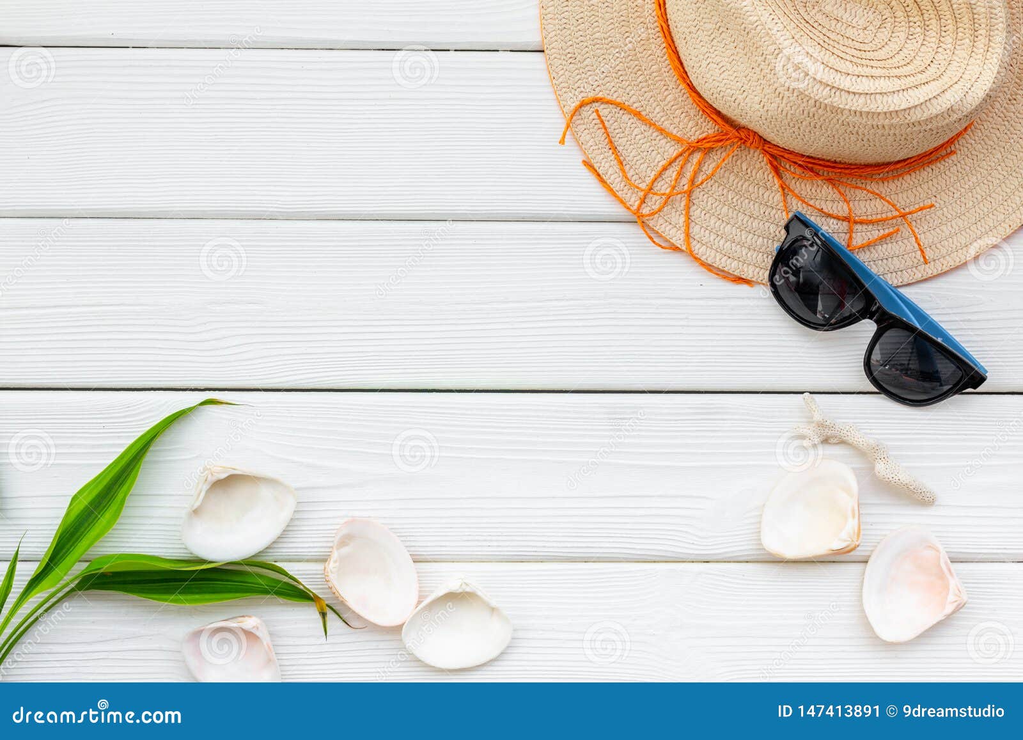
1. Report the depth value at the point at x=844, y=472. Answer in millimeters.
582 millimeters.
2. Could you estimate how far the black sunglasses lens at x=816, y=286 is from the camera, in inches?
22.4 inches.
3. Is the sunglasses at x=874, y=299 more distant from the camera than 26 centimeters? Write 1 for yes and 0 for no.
1
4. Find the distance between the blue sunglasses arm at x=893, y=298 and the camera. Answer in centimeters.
56.0 centimeters.
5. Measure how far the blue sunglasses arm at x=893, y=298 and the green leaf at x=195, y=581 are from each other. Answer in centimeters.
43.2 centimeters.
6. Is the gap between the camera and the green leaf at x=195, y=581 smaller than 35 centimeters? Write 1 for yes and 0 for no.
0
